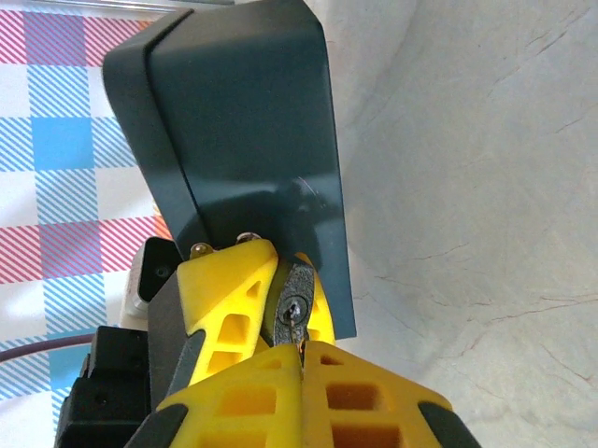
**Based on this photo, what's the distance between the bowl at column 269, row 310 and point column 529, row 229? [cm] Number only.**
Bowl not visible

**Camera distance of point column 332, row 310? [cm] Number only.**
17.3

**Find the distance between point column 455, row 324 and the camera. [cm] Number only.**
17.1

